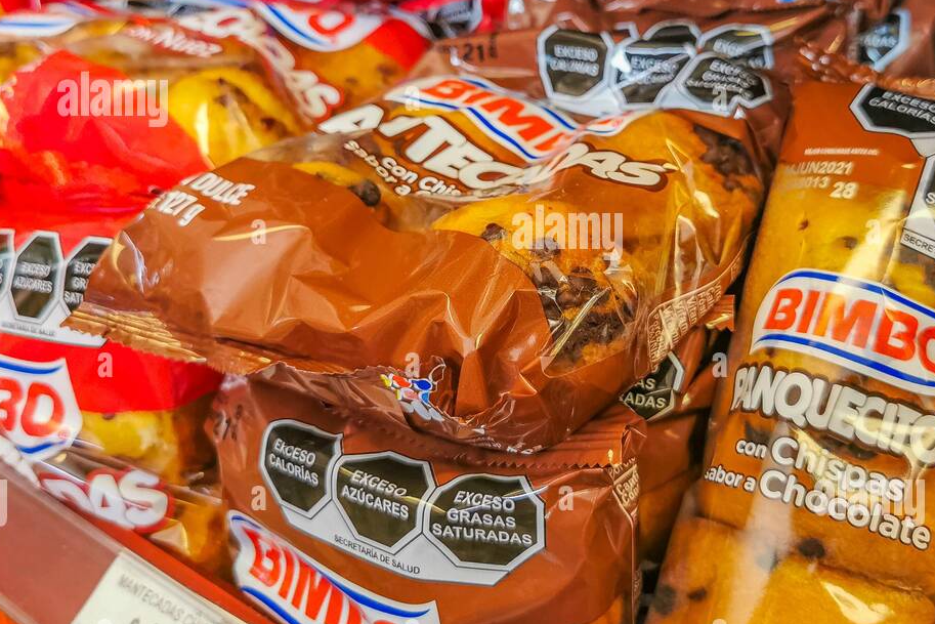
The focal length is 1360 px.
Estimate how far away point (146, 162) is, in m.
0.451
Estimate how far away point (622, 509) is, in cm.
36.0
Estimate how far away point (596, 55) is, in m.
0.479
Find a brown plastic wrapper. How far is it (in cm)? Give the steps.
Pixel: (461, 246)
Endpoints: (73, 321), (759, 181)
Span in pixels = √((759 − 73)² + (321 − 181)²) = 700 px
True span ≈ 18.7 cm
Distance from the camera = focal length × true span / span in pixels = 1360 × 18.7 / 700 = 36.3 cm
